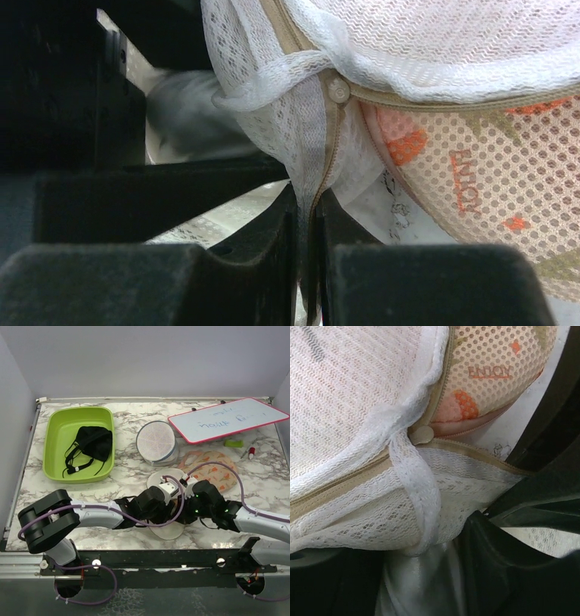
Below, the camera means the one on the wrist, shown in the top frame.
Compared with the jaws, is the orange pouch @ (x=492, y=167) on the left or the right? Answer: right
